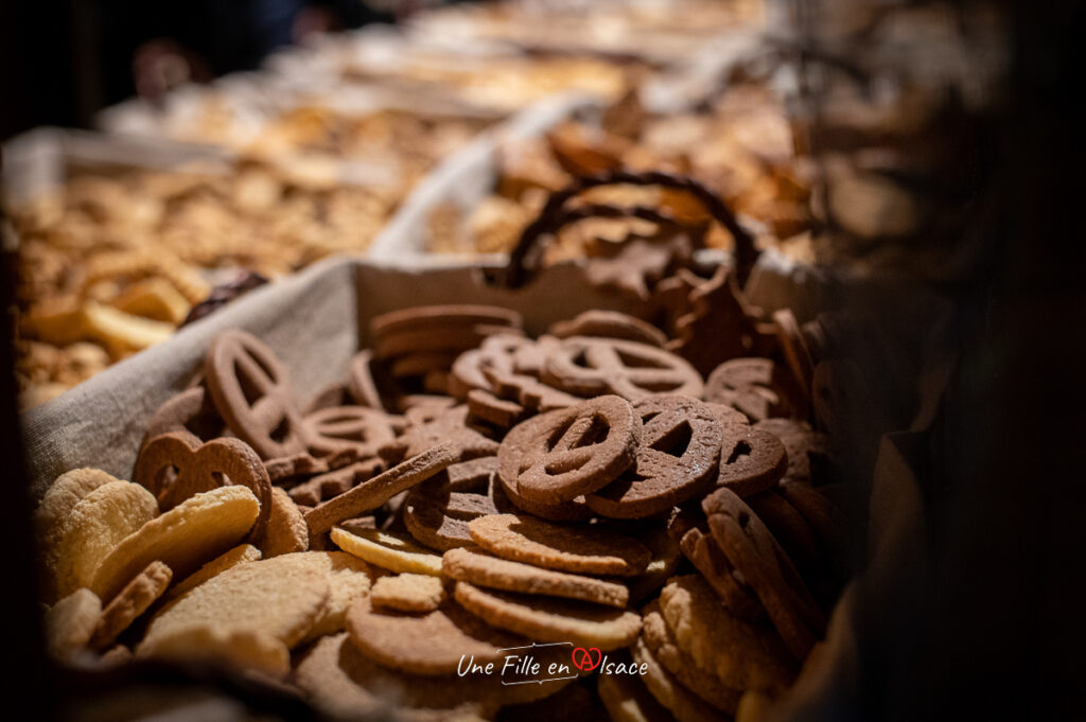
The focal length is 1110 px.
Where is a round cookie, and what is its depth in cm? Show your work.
Pixel: (251, 601)
Endpoints: (146, 630), (327, 582)
Apparent size = sqrt((327 - 146)^2 + (630 - 582)^2) = 187 px
Actual size ≈ 6.2 cm
Distance = focal length * actual size / apparent size = 1110 * 6.2 / 187 = 36.8 cm
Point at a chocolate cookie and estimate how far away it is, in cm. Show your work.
Pixel: (424, 637)
Endpoints: (347, 629), (518, 644)
Apparent size = sqrt((518 - 347)^2 + (644 - 629)^2) = 172 px
Actual size ≈ 5.6 cm
Distance = focal length * actual size / apparent size = 1110 * 5.6 / 172 = 36.1 cm
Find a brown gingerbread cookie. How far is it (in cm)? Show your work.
Pixel: (552, 617)
Endpoints: (456, 599), (636, 634)
Apparent size = sqrt((636 - 456)^2 + (634 - 599)^2) = 183 px
Actual size ≈ 5.9 cm
Distance = focal length * actual size / apparent size = 1110 * 5.9 / 183 = 35.8 cm
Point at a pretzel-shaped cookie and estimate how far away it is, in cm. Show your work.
Pixel: (618, 369)
Endpoints: (546, 362), (700, 376)
Apparent size = sqrt((700 - 546)^2 + (376 - 362)^2) = 155 px
Actual size ≈ 6.8 cm
Distance = focal length * actual size / apparent size = 1110 * 6.8 / 155 = 48.7 cm
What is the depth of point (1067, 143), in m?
0.289
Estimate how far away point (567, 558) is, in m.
0.370
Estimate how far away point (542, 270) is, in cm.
60.9
